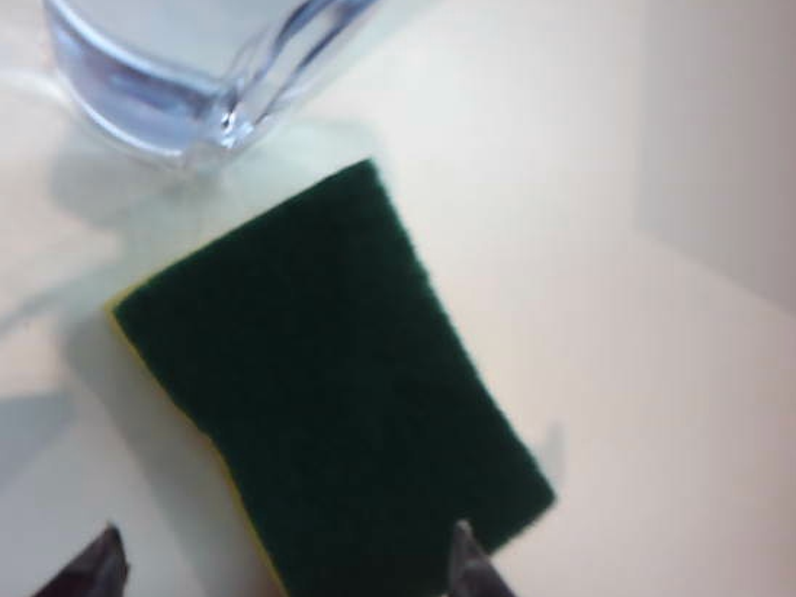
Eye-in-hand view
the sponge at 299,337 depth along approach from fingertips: 5.9 centimeters
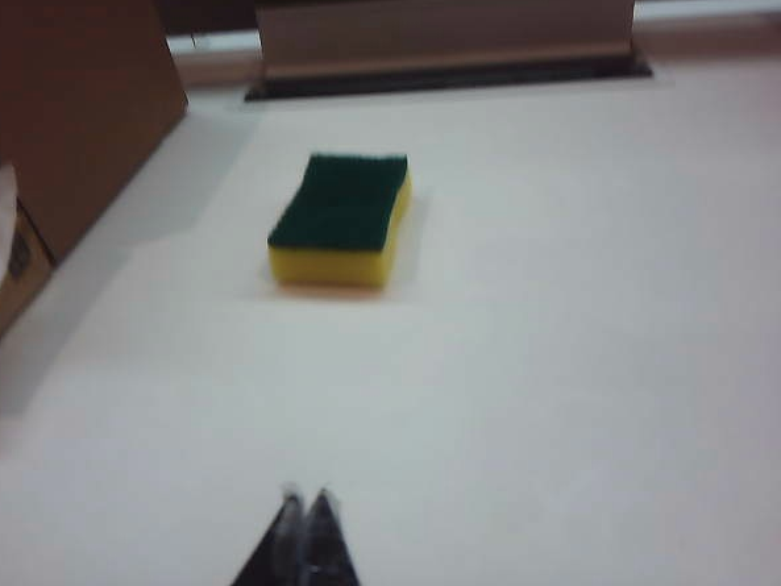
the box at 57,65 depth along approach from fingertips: 34.0 centimeters
